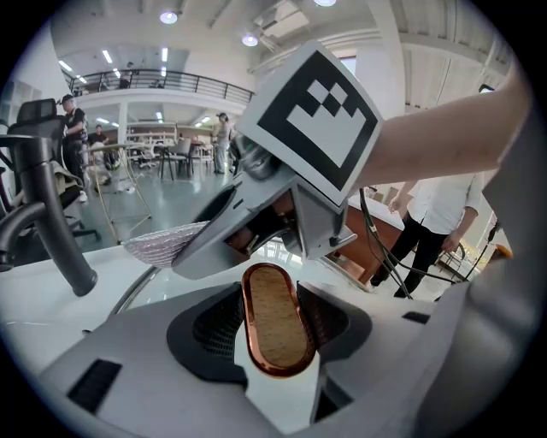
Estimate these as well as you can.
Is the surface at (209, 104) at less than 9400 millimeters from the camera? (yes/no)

Yes

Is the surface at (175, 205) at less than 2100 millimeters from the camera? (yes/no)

Yes

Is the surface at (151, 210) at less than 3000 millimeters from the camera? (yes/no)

Yes

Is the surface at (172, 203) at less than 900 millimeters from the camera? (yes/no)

No

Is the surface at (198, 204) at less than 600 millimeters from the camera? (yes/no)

No

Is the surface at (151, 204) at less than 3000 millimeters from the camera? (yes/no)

Yes

